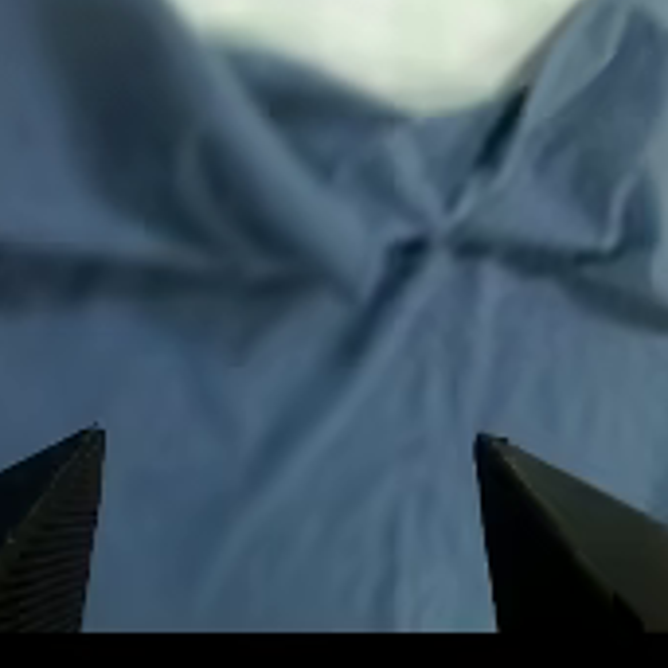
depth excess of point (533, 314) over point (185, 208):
6.0 inches
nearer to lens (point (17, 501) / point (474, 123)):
point (17, 501)
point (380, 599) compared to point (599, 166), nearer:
point (380, 599)
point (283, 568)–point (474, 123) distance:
9.0 inches
